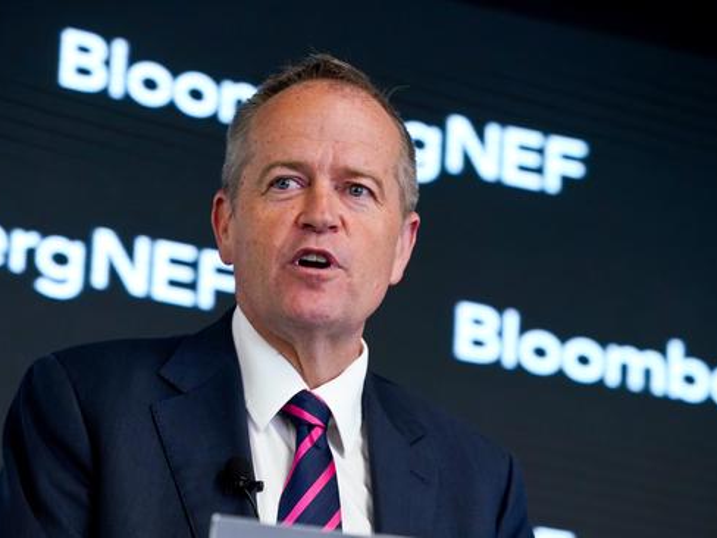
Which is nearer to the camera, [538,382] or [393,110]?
[393,110]

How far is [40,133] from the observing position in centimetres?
757

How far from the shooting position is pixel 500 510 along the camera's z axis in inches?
193

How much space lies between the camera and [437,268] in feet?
26.4

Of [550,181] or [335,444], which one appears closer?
[335,444]

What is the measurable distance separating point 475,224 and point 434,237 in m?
0.15

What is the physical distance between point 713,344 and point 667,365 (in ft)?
0.60

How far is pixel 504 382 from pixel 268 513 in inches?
144

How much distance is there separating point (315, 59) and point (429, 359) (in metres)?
2.90

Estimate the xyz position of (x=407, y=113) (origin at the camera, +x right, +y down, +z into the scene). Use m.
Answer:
(0.13, -0.40, 8.15)

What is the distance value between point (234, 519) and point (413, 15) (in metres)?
5.00

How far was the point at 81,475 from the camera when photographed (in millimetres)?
4406

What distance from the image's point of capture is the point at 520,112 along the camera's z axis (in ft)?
27.5

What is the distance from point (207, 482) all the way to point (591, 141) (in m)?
4.17

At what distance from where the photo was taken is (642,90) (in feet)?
28.5

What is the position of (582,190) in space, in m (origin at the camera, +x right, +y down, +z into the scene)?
(0.59, -0.21, 8.41)

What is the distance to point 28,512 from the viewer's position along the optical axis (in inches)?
168

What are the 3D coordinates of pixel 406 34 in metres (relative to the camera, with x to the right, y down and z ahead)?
(0.12, -0.61, 8.30)

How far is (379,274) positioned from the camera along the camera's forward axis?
488 centimetres

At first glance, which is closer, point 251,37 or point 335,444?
point 335,444

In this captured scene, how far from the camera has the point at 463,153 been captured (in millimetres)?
8167
